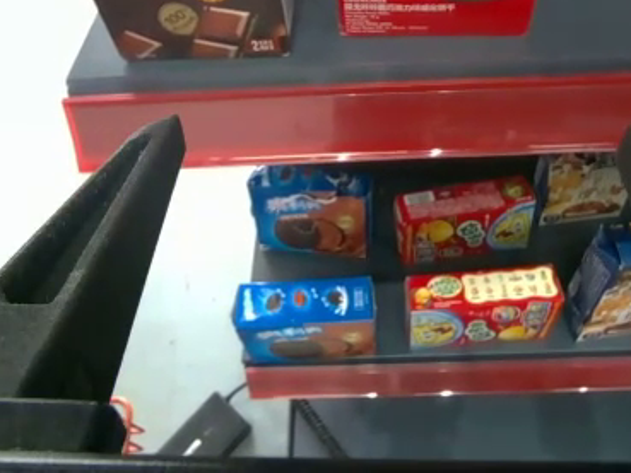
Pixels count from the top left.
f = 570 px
Camera distance of the cookie box near 305,320 in centimetres? Return JSON. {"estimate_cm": 51.1}
Measure longest side of the cookie box near 305,320. Give it in centimetres. Return JSON. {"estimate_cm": 12.6}
